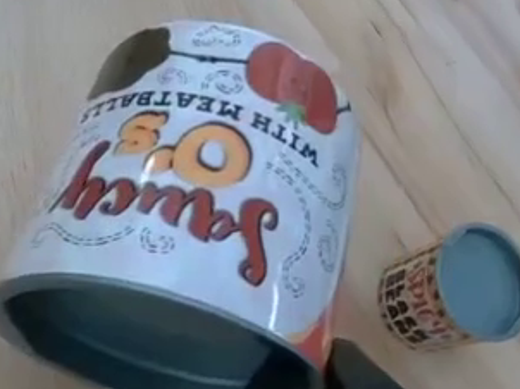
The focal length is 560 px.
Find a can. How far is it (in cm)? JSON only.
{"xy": [167, 284], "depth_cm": 8.6}
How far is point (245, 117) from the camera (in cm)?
10.3
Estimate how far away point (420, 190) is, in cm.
36.7
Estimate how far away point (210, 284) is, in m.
0.088
